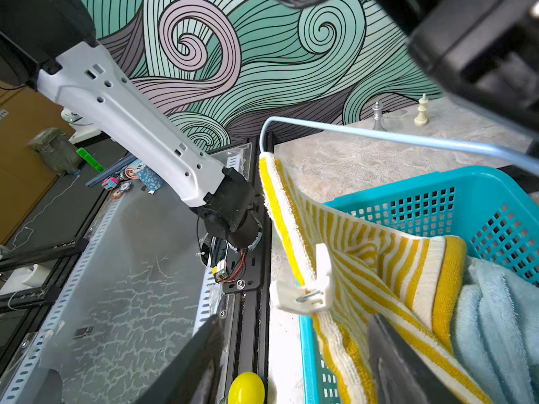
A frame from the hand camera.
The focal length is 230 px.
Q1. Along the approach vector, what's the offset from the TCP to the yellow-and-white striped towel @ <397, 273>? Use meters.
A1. roughly 0.144 meters

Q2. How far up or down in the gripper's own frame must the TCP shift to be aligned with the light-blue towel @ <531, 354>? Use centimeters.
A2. down 10.1 centimeters

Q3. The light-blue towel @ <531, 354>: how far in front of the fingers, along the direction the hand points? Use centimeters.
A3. roughly 5.1 centimeters

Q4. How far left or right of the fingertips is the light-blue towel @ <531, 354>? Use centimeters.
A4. right 19.3 centimeters

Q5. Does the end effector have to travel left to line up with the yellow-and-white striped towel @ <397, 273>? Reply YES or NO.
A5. NO

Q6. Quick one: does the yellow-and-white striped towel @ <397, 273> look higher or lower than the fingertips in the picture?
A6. higher

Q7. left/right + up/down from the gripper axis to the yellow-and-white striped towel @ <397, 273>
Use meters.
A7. right 0.124 meters / down 0.109 meters

